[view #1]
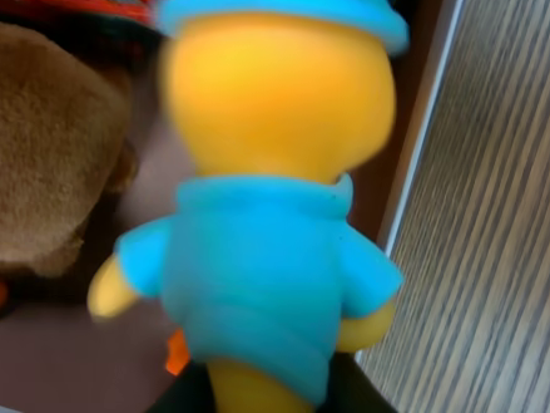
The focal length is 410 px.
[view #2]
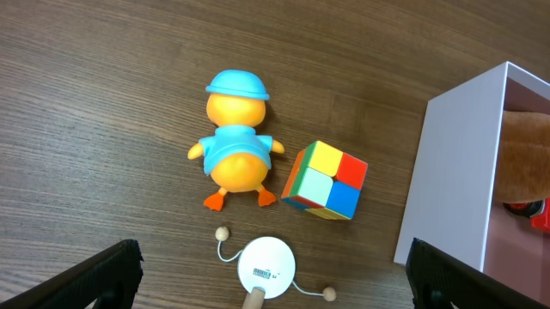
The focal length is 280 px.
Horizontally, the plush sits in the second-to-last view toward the left.
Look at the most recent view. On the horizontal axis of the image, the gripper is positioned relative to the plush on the left.
